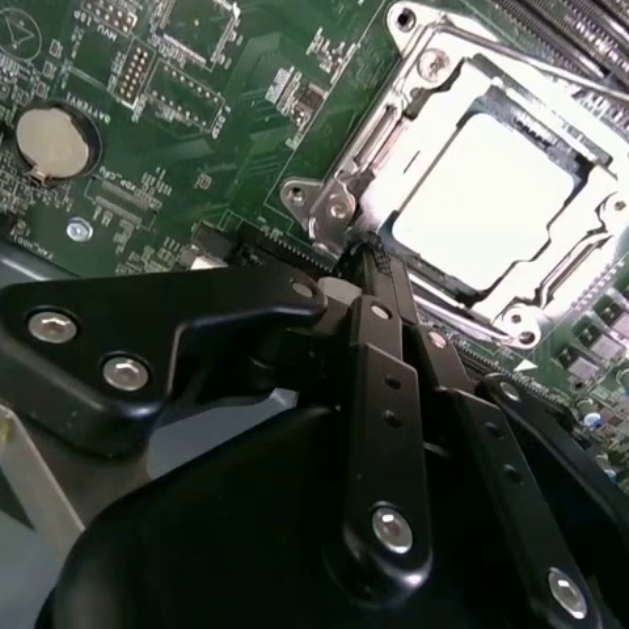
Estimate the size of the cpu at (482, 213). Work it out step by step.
Real size: about 4.4 cm
Endpoints: (442, 270), (532, 143)
Size in pixels = sqrt((532 - 442)^2 + (270 - 143)^2) = 156 px
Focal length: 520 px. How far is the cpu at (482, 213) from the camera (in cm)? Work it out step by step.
Depth = focal length * real size / size in pixels = 520 * 4.4 / 156 = 14.7 cm
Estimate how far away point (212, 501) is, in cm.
6.6
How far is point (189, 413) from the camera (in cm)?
10.1
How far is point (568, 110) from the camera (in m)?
0.145
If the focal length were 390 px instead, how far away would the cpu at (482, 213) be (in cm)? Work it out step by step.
Depth = focal length * real size / size in pixels = 390 * 4.4 / 156 = 11.0 cm
